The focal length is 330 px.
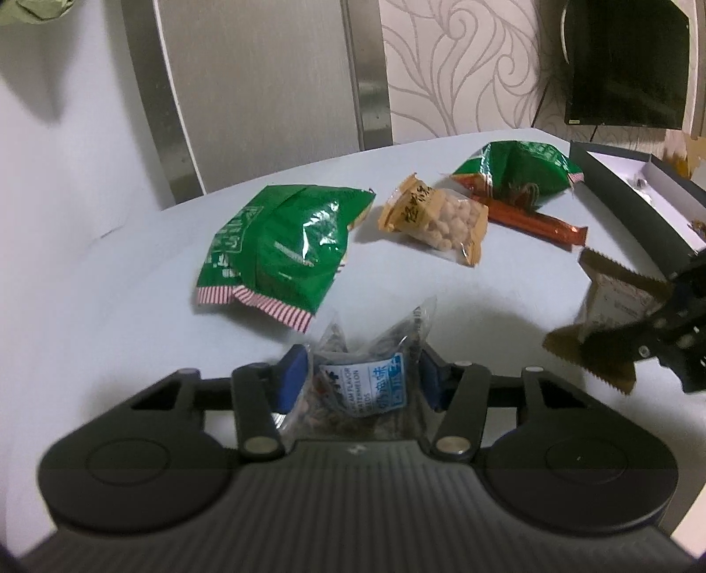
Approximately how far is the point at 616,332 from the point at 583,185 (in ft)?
1.008

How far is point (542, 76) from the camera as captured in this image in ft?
1.909

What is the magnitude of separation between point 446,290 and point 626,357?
0.130m

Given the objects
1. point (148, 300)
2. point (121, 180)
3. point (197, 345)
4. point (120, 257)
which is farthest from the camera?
point (121, 180)

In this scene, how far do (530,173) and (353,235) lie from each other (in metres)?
0.172

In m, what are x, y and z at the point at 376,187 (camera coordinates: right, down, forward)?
(0.022, -0.095, 0.359)

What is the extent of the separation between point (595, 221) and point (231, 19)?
1.757ft

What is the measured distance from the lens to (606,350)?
11.8cm

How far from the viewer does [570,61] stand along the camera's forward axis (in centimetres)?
49.4

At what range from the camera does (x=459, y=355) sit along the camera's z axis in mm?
178

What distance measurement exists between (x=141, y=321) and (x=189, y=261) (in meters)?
0.082

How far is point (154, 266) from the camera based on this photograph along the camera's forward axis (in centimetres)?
28.8

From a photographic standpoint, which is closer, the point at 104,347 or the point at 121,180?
the point at 104,347

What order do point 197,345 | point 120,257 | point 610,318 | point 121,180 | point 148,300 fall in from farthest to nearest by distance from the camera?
1. point 121,180
2. point 120,257
3. point 148,300
4. point 197,345
5. point 610,318

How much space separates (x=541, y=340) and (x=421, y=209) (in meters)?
0.131

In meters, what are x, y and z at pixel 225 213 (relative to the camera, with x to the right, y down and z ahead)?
(-0.154, -0.069, 0.356)

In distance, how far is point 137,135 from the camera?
1.407ft

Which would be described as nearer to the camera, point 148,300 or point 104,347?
point 104,347

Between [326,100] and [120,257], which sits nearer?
[120,257]

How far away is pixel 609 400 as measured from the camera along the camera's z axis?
134 mm

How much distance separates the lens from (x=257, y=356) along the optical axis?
19.3 cm

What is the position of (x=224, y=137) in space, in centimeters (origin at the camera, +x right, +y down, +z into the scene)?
(-20.7, -21.1, 45.3)

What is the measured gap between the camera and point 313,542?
0.120ft
